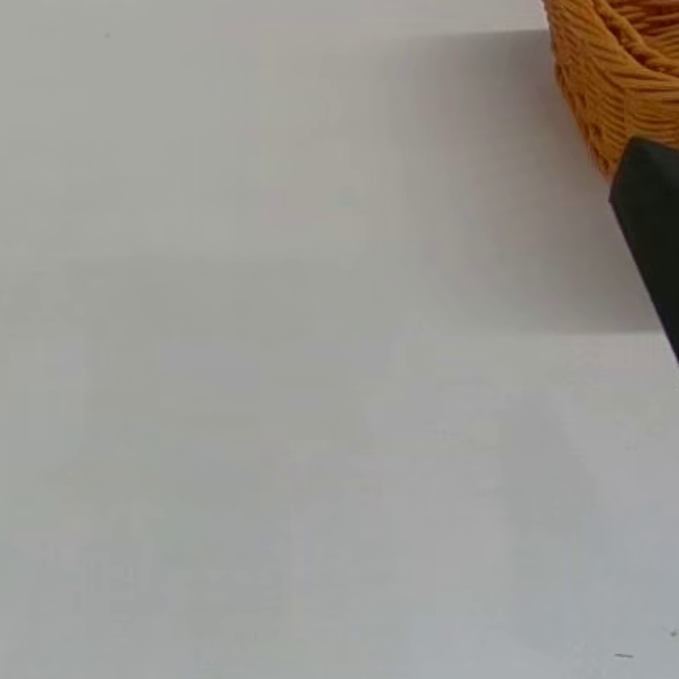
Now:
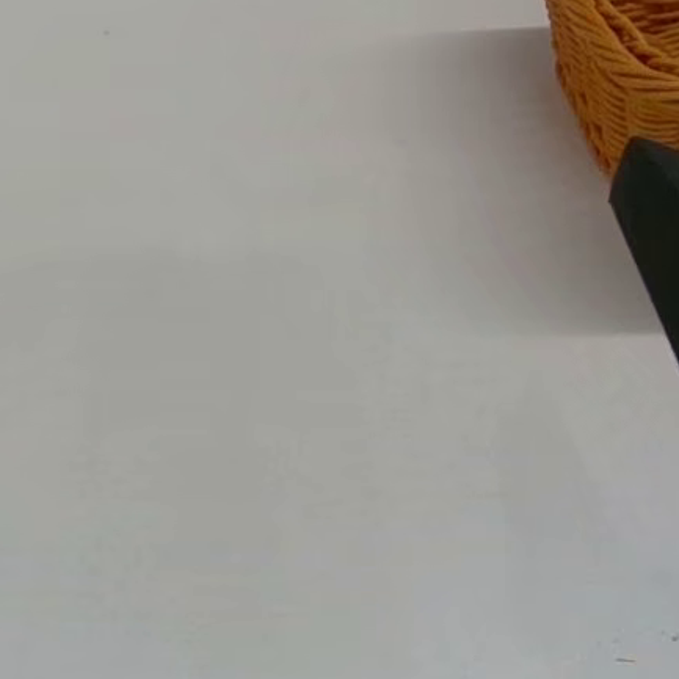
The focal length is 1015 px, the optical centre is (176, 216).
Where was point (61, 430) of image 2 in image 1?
[62, 430]
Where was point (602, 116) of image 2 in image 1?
[601, 117]
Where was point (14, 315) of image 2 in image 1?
[15, 316]
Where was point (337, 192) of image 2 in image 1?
[337, 193]
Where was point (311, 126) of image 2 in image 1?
[311, 128]
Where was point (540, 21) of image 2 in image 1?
[539, 23]
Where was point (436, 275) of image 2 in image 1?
[435, 275]
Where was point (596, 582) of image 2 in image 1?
[595, 581]
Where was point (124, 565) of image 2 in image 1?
[125, 564]
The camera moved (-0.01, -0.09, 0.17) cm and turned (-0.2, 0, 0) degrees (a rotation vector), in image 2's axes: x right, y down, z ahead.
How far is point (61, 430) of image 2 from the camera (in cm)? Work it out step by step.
In image 1: (62, 430)
Lens distortion: small
With the camera's turn undone = (62, 430) rotated by (0.2, 0, 0) degrees = (62, 426)
Shift in y = 426 - 430 = -4 px, too small to triangulate
Depth ≈ 34.5 cm
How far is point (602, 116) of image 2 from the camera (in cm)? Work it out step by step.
In image 1: (601, 117)
Lens distortion: small
With the camera's turn undone = (601, 117) rotated by (0.2, 0, 0) degrees = (601, 113)
Shift in y = 113 - 116 = -3 px, too small to triangulate
Depth ≈ 39.2 cm
